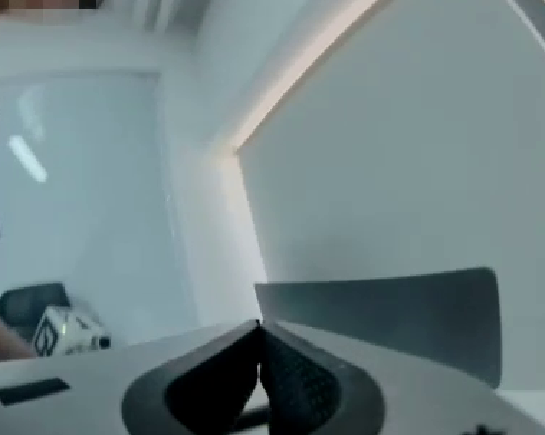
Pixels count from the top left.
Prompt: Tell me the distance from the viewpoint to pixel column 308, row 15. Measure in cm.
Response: 53.4

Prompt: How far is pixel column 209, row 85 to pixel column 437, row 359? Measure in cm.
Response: 156.3

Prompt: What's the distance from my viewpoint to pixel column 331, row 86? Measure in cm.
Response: 64.1

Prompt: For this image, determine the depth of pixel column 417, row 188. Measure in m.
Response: 0.489

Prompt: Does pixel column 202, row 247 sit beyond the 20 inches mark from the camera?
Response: yep

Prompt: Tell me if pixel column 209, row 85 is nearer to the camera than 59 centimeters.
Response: nope

